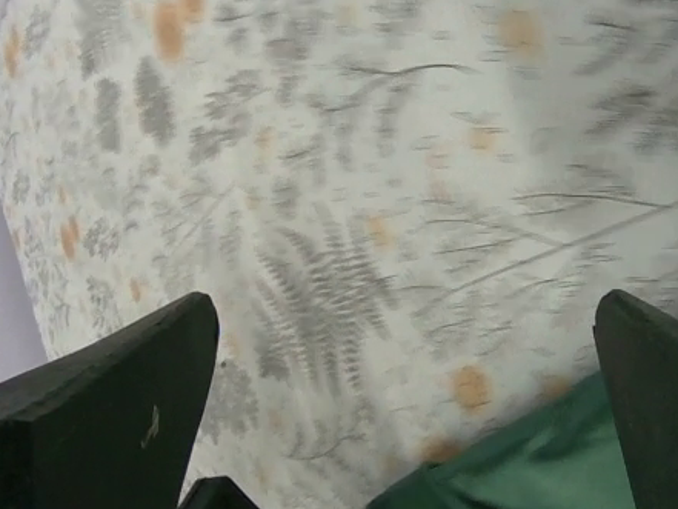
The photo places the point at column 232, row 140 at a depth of 0.391 meters.
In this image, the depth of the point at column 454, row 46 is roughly 0.242 meters.
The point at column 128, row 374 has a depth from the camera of 0.108 meters.
